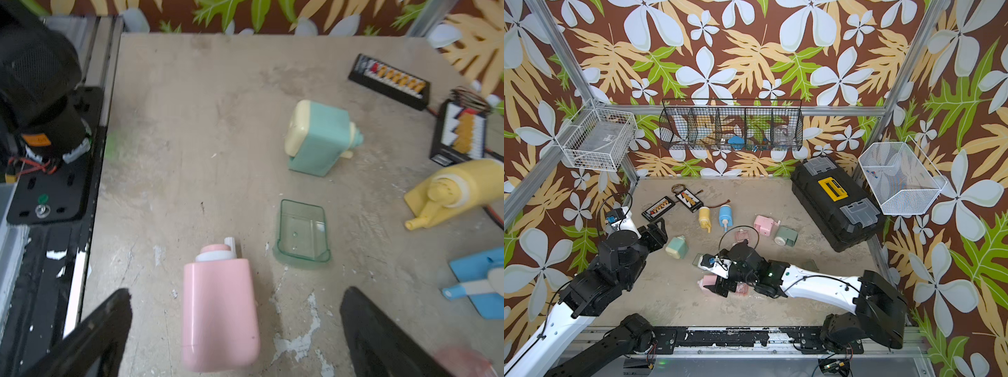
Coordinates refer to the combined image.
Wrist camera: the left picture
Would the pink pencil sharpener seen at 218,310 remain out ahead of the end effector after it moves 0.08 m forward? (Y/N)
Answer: N.
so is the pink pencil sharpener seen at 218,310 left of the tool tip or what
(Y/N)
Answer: Y.
